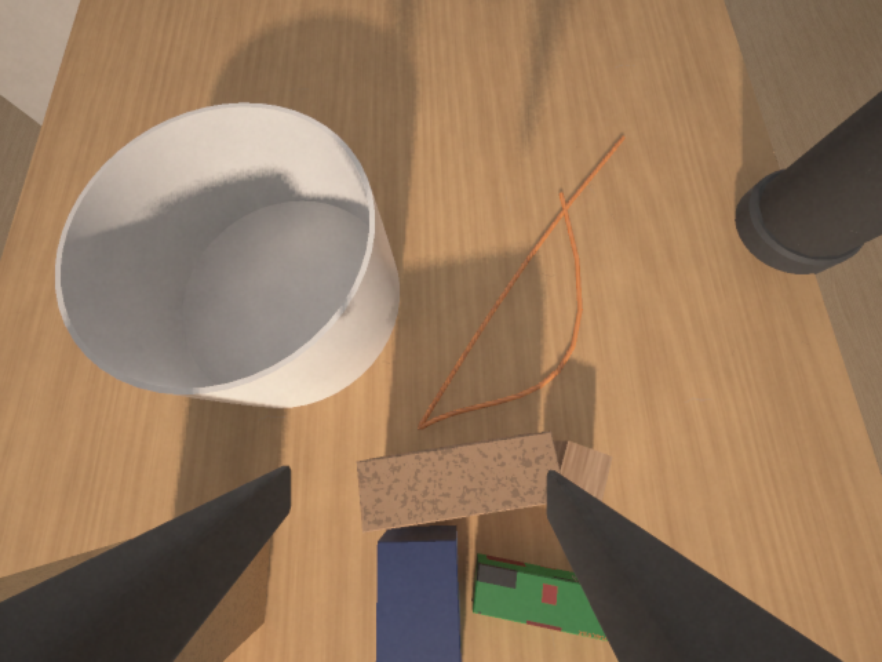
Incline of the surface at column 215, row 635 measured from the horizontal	90°
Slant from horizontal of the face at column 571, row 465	1°
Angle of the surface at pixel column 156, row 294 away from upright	1°
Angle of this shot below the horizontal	74°
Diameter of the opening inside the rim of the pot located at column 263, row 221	185 millimetres
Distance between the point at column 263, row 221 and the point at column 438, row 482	277 millimetres
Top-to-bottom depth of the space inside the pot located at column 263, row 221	101 millimetres
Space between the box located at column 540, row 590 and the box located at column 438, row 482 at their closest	39 millimetres
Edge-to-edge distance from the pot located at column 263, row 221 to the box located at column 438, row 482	61 millimetres
